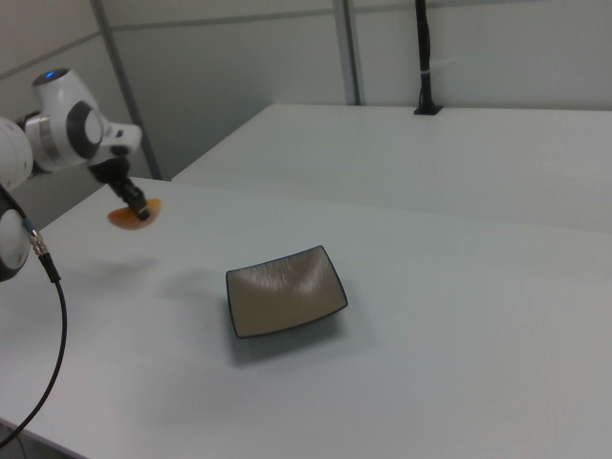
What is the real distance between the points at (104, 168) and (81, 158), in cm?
13.5
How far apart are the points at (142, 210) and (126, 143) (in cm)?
19.0
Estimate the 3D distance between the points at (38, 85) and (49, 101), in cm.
4.0
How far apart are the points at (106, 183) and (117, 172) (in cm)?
3.2
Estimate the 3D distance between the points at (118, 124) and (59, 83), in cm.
15.2
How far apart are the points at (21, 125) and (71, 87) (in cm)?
10.6
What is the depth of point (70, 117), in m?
0.975
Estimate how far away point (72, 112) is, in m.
0.985
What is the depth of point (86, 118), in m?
0.993
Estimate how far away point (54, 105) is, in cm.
98.4
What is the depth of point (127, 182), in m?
1.172
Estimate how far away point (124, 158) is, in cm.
116.0
